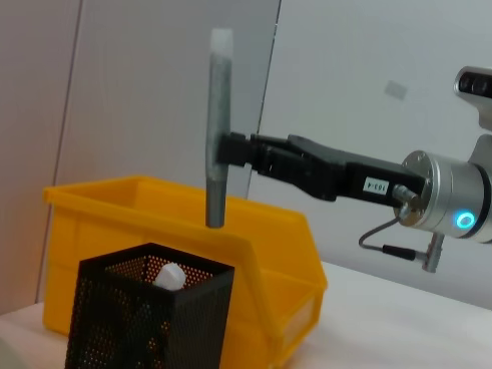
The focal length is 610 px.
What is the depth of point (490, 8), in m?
0.84
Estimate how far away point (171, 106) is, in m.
0.71
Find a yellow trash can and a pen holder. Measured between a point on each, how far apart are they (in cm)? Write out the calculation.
Yellow trash can: at (108, 216), depth ≈ 48.1 cm
Pen holder: at (130, 323), depth ≈ 35.8 cm
Gap in the image plane ≈ 7.0 cm
Depth gap = 48.1 − 35.8 = 12.3 cm
Total distance = √(gap in the image plane² + depth gap²) = √(7.0² + 12.3²) = 14.2 cm
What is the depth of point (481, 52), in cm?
84.2
